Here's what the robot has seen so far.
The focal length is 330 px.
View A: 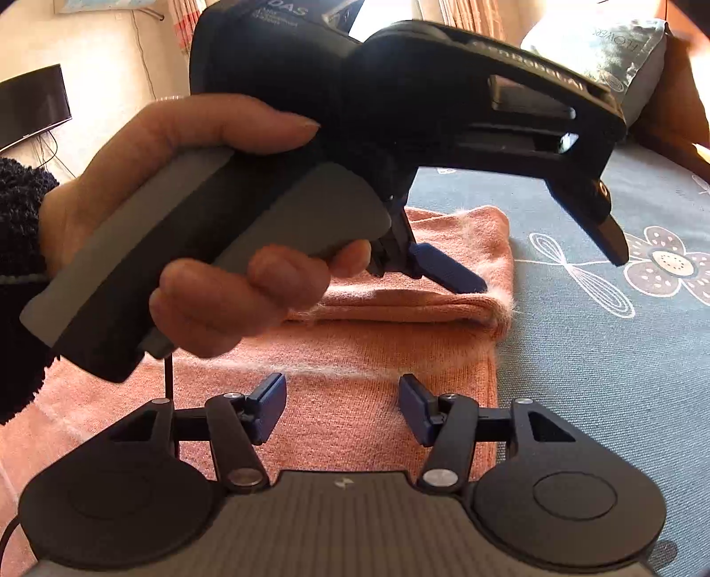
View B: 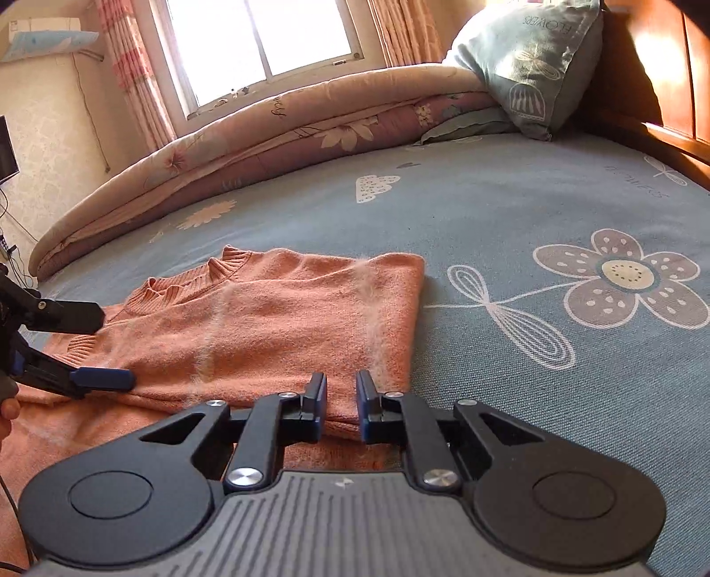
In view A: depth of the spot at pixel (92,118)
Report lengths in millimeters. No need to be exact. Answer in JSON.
{"value_mm": 1457}

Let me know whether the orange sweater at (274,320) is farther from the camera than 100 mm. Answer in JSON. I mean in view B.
{"value": true}

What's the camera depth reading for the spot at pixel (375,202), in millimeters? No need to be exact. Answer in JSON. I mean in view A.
{"value_mm": 111}

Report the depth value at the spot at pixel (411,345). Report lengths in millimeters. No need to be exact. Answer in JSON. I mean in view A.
{"value_mm": 182}

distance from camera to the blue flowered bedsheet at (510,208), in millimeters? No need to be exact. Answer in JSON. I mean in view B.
{"value_mm": 310}

